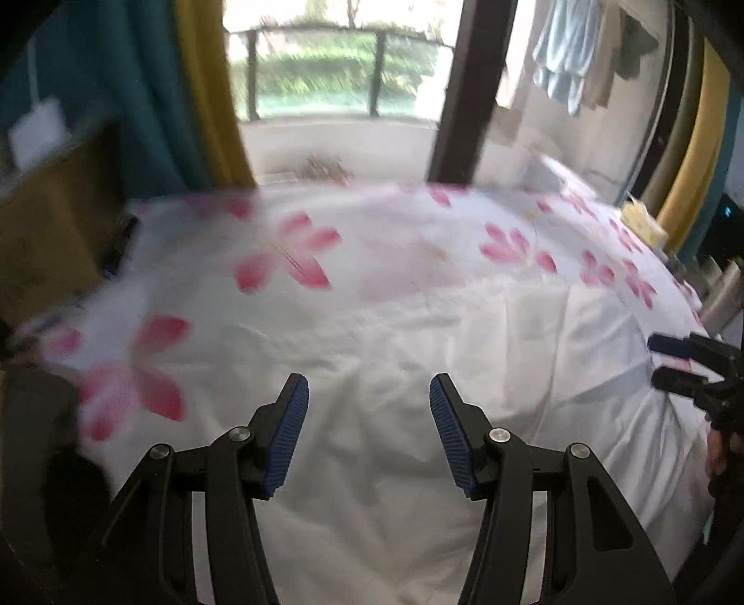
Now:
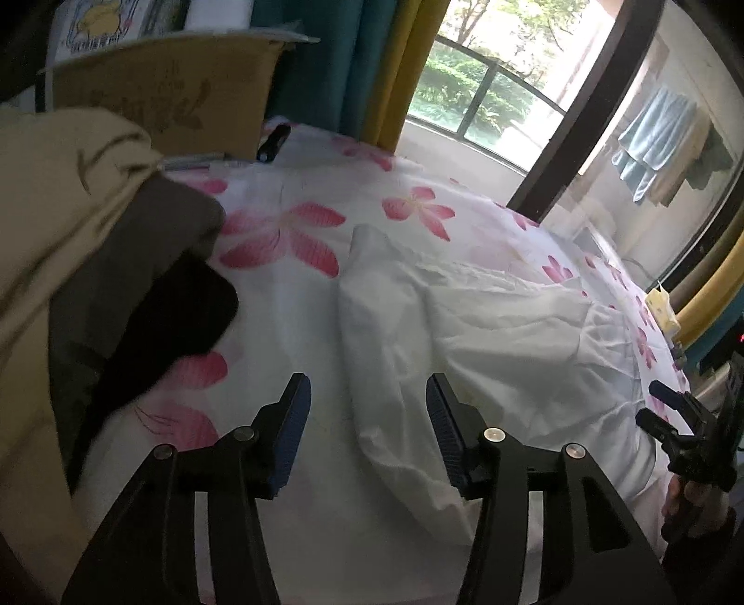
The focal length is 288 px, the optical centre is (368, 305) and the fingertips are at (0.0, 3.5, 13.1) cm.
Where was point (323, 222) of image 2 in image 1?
[166, 341]
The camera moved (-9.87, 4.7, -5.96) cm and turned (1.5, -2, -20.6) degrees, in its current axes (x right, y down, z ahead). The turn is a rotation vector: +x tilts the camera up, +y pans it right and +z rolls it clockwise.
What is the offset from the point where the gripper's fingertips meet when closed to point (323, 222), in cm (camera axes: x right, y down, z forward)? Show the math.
Same point in image 1: (166, 341)
Lens distortion: too large to triangulate
Estimated depth ≈ 22.5 cm
Right of the camera ≈ -3.6 cm
Down from the camera ≈ -6.7 cm
Offset = (right, down, depth) − fingertips = (-3.6, -6.7, 22.5) − (0.0, 3.5, 13.1) = (-3.6, -10.2, 9.4) cm
If I closed now, would that point be between the fingertips? no
